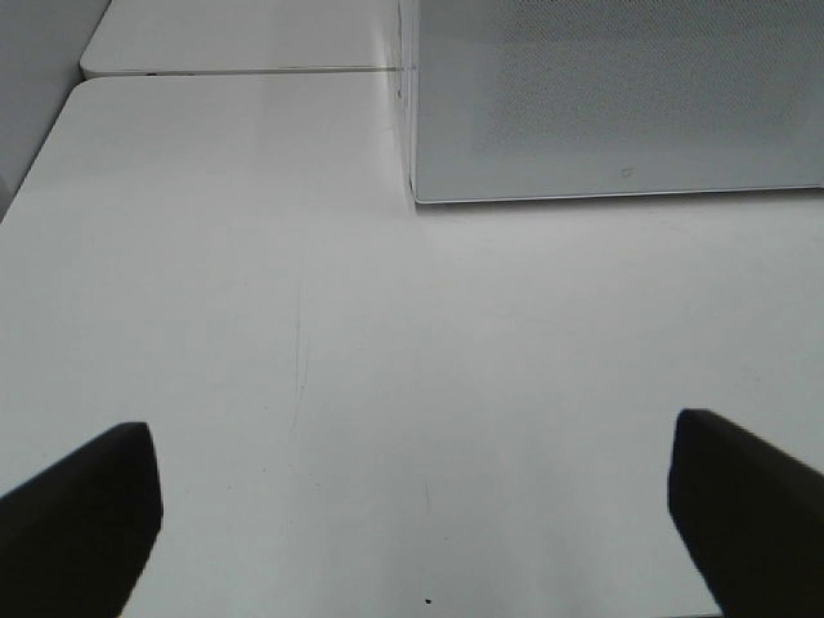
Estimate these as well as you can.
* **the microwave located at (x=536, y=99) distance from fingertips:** 38.9 centimetres.
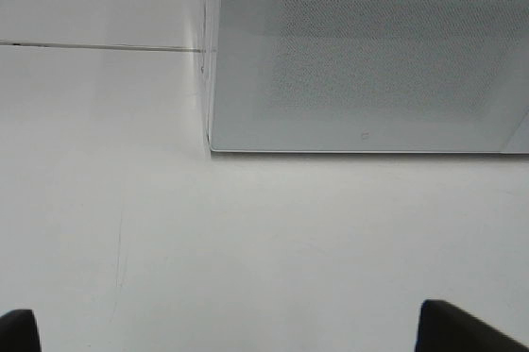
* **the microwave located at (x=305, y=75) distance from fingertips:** 39.7 centimetres.
